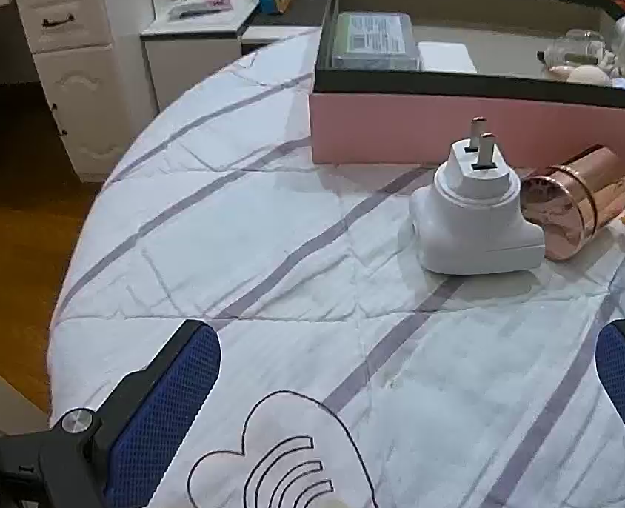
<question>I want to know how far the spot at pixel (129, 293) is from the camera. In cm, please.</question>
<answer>20.3</answer>
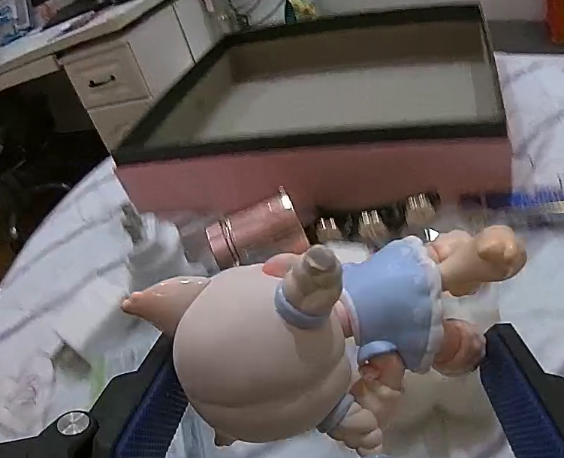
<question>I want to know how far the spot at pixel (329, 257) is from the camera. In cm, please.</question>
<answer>8.2</answer>
